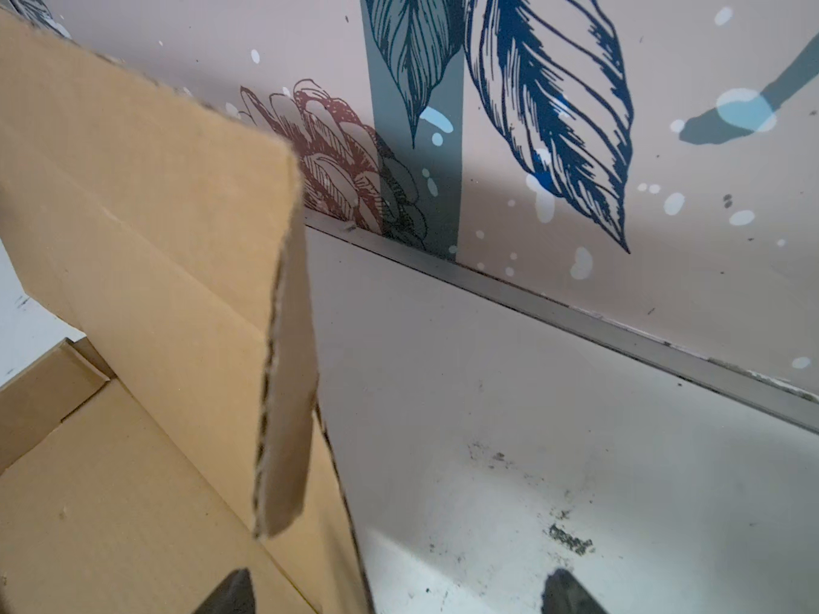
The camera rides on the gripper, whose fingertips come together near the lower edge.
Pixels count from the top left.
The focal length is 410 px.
remaining TCP advance to the box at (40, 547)? Roughly is fine. Answer in a sentence.
In the pointing direction, the distance still to close between the jaws and the box is 14 cm.
Quick one: lateral offset from the jaws to the box? Roughly is fine. Answer in a sentence.
The lateral shift required before the jaws line up with the box is 25 cm to the left.
